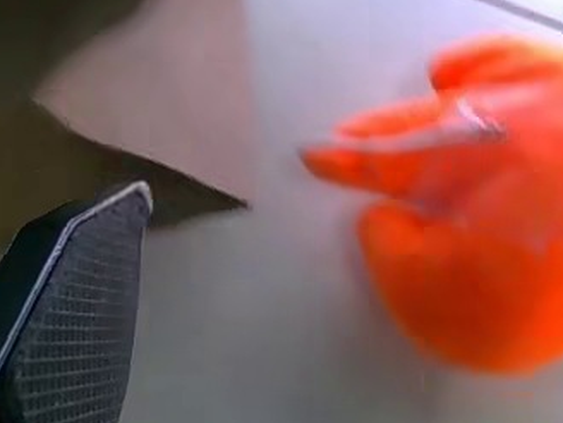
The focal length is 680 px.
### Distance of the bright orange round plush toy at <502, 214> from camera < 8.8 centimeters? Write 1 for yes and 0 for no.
0

